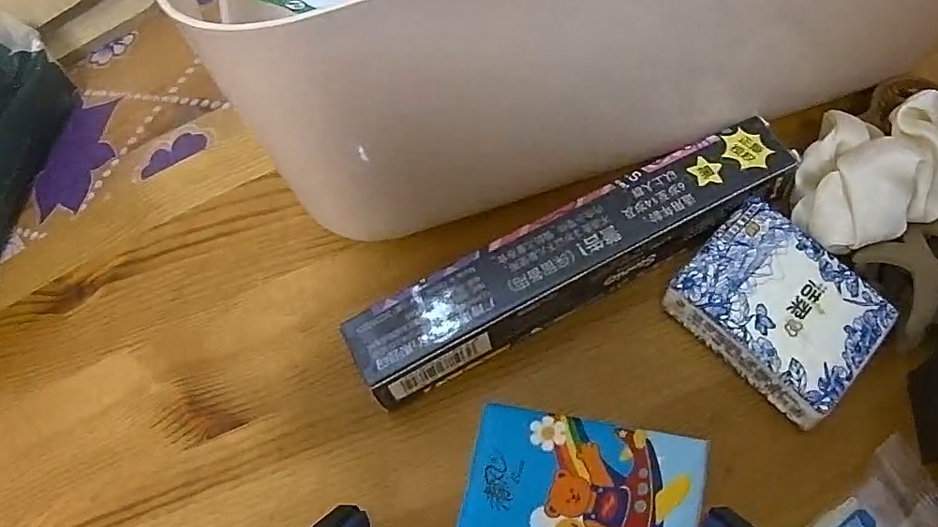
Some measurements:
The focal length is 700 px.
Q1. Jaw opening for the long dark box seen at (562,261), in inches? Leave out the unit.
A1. 1.2

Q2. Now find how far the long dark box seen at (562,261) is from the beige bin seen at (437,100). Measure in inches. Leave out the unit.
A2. 2.6

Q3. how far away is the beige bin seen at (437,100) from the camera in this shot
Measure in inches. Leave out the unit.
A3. 6.7

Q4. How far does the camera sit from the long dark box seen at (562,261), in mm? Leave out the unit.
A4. 215

